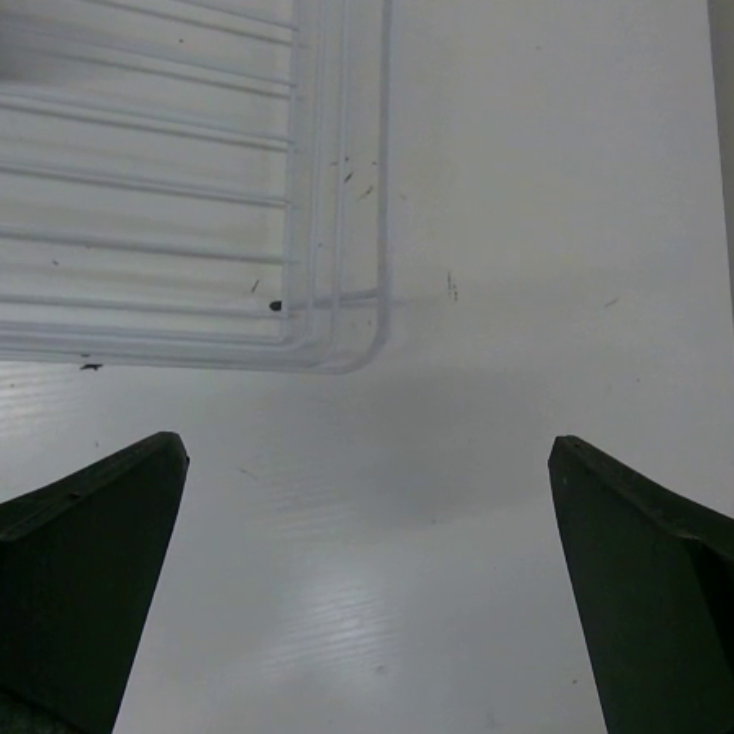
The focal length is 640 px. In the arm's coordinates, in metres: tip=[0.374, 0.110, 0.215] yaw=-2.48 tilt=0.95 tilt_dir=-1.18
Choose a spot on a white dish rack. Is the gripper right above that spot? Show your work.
White dish rack: pixel (111, 170)
Spot straight below the gripper: (251, 413)
Gap right in the image ≈ -0.070 m
Gap up in the image ≈ 0.120 m
Image right, in the arm's axes = (cos(yaw), sin(yaw)) = (cos(-2.48), sin(-2.48)) = (-0.789, -0.614)
Image up, in the arm's axes = (-sin(yaw), cos(yaw)) = (0.614, -0.789)
Move = gap right * image right + gap up * image up = -0.070 * (-0.789, -0.614) + 0.120 * (0.614, -0.789) = (0.129, -0.052) m
Goal = tip + move = (0.374, 0.110) + (0.129, -0.052) = (0.503, 0.058) m
Distance to move = sqrt(0.129^2 + (-0.052)^2) = 0.139 m
Lined up (within 0.02 m)? 0.139 >= 0.02, so no
